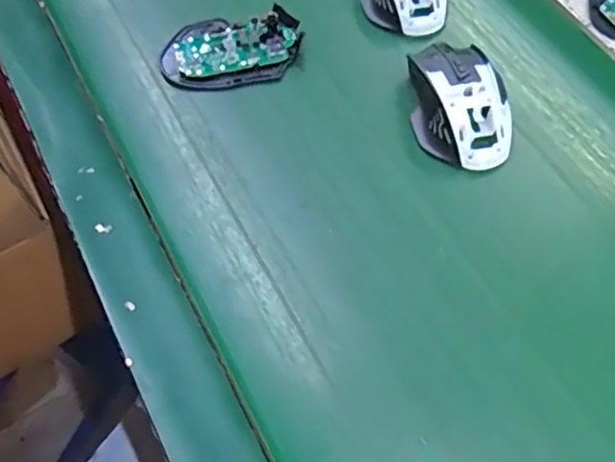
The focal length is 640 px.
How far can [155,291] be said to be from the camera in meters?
0.43

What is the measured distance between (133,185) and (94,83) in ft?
0.38

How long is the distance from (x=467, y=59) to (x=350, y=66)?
0.09 meters

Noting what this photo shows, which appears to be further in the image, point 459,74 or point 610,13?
point 610,13

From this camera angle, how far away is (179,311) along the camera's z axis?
0.43 m

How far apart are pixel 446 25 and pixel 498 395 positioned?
12.07 inches

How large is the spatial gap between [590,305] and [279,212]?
230 millimetres

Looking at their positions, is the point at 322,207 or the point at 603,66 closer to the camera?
the point at 322,207

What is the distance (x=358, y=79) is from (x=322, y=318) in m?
0.20

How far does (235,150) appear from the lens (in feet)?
1.60

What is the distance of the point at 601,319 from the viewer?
458mm

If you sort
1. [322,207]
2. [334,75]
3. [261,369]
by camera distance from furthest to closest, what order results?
[334,75]
[322,207]
[261,369]

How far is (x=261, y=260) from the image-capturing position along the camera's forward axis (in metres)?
0.45

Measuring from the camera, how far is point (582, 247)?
1.530ft

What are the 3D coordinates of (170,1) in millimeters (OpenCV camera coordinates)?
(-120, -202, 554)

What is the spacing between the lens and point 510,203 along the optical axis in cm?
47.5

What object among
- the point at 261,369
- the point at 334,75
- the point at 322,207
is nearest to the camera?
the point at 261,369

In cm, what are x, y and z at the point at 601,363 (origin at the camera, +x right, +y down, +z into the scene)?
(20.4, 9.1, 45.4)

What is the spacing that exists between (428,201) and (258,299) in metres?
0.14

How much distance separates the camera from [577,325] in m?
0.46

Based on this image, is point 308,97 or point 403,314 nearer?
point 403,314

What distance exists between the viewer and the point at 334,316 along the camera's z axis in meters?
0.43

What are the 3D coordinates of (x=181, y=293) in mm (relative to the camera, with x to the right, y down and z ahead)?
(-84, 41, 436)
